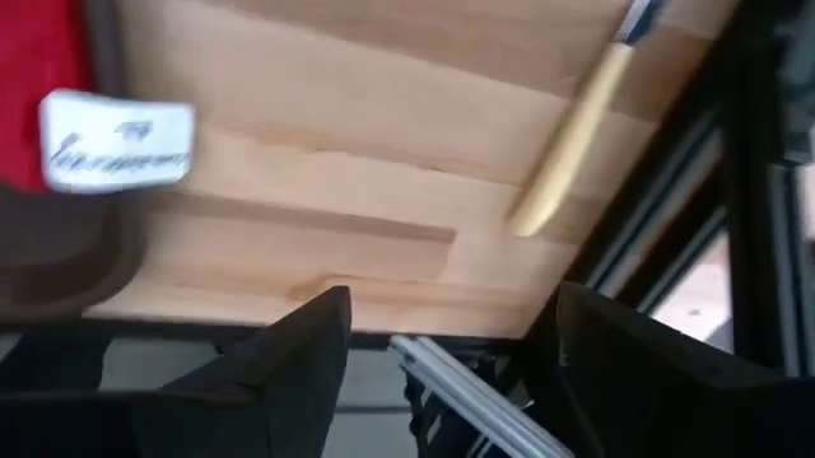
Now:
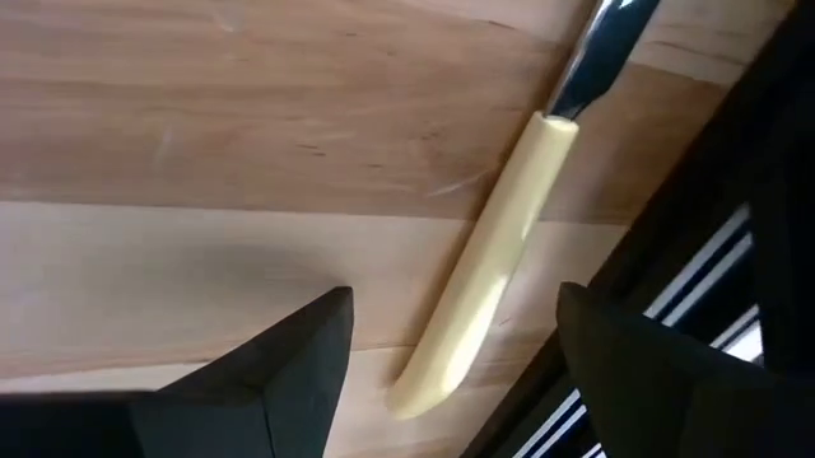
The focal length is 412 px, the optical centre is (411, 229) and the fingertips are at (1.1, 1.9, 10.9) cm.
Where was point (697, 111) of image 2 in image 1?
[695, 51]
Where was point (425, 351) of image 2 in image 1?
[537, 184]
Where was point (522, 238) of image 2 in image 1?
[600, 117]
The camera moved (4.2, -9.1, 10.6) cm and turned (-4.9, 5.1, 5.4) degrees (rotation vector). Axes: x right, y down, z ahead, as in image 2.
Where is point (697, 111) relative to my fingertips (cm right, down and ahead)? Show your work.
Same point in image 1: (695, 51)
Lens distortion: small
Without the rotation = (695, 51) rotated by (4.9, -5.1, -5.4) degrees = (636, -6)
Shift in y = -6 − 111 = -117 px
Pixels from centre = -6 − 229 = -235 px
Depth = (focal length × move down − pixels from centre × move ahead) / shift = (412 × (-9.1) − (-235) × 10.6) / (-117) = (-3749.2 − (-2491)) / (-117) = -1258.2 / (-117) = 10.8 cm
Right of the camera = (x − centre x) × depth / focal length = (697 − 411) × 10.8 / 412 = 7.5 cm
Down from the camera = (y − centre y) × depth / focal length = (111 − 229) × 10.8 / 412 = -3.1 cm
From the fingertips = (right, down, depth) − fingertips = (7.5, -3.1, 10.8) − (1.1, 1.9, 10.9) = (6.4, -5.0, -0.1) cm
Between the fingers? no
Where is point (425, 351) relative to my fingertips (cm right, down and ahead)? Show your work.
Same point in image 1: (537, 184)
Lens distortion: small
Without the rotation = (537, 184) rotated by (4.9, -5.1, -5.4) degrees = (493, 139)
Shift in y = 139 − 351 = -212 px
Pixels from centre = 139 − 229 = -90 px
Depth = (focal length × move down − pixels from centre × move ahead) / shift = (412 × (-9.1) − (-90) × 10.6) / (-212) = (-3749.2 − (-954)) / (-212) = -2795.2 / (-212) = 13.2 cm
Right of the camera = (x − centre x) × depth / focal length = (425 − 411) × 13.2 / 412 = 0.4 cm
Down from the camera = (y − centre y) × depth / focal length = (351 − 229) × 13.2 / 412 = 3.9 cm
From the fingertips = (right, down, depth) − fingertips = (0.4, 3.9, 13.2) − (1.1, 1.9, 10.9) = (-0.7, 2.0, 2.3) cm
Between the fingers? no
